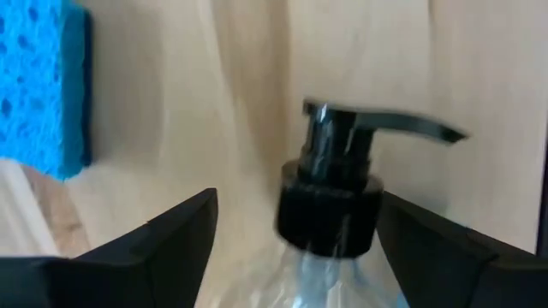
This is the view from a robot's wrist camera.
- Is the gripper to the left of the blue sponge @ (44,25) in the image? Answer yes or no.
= no
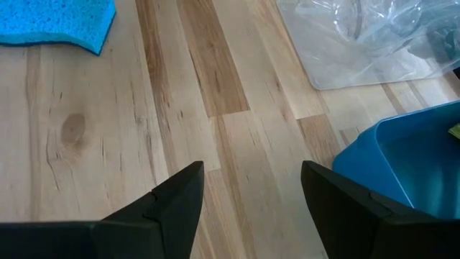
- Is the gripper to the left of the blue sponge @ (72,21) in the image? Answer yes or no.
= no
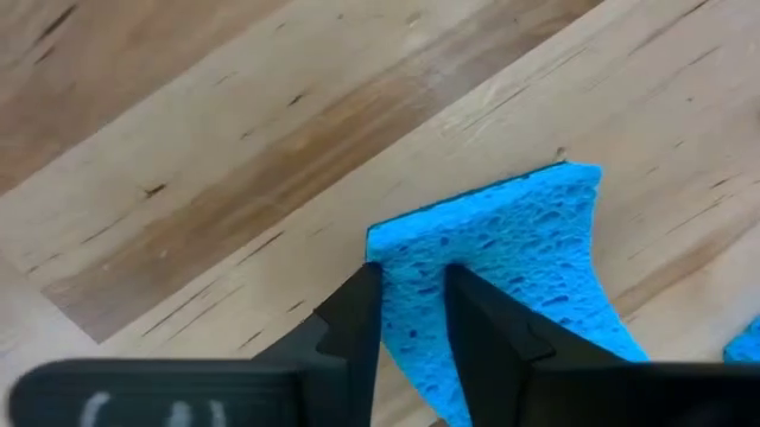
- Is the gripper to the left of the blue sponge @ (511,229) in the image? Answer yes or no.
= yes
